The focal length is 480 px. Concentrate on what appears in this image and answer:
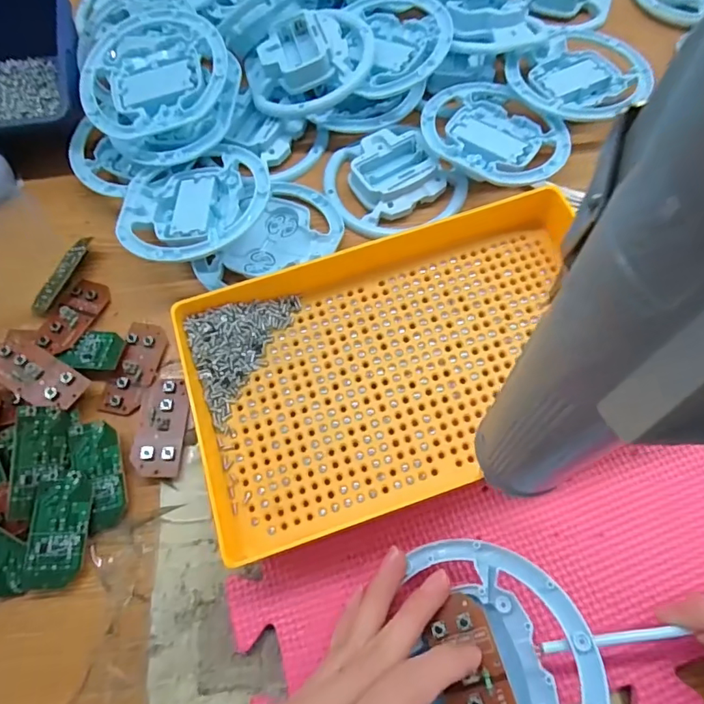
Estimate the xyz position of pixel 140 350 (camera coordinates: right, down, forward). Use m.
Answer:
(-0.137, -0.001, 0.310)

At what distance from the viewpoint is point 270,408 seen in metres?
0.278

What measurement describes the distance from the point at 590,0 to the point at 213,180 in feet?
1.187

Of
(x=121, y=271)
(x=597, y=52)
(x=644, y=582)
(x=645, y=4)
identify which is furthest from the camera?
(x=645, y=4)

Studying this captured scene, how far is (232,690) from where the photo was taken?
24.3 centimetres

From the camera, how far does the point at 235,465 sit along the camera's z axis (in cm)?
26.6

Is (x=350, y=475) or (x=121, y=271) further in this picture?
(x=121, y=271)

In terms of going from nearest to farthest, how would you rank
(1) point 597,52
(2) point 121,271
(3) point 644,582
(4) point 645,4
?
1. (3) point 644,582
2. (2) point 121,271
3. (1) point 597,52
4. (4) point 645,4

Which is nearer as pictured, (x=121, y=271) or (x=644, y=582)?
(x=644, y=582)

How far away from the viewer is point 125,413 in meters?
0.296

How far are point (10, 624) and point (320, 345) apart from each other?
22.1 centimetres

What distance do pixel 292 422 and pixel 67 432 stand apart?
0.133m

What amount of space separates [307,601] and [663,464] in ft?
0.679

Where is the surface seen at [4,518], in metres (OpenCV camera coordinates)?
(-0.190, 0.091, 0.262)

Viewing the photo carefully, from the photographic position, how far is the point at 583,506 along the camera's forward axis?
0.262m

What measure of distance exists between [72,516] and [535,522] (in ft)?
0.826

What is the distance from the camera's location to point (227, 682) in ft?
0.797

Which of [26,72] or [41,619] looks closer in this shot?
[41,619]

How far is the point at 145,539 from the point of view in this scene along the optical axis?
0.271 meters

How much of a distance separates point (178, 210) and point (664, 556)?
35.1 centimetres

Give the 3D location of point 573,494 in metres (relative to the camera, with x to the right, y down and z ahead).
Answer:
(0.119, 0.077, 0.264)

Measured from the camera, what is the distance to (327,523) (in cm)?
25.3

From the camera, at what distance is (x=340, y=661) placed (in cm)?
20.9
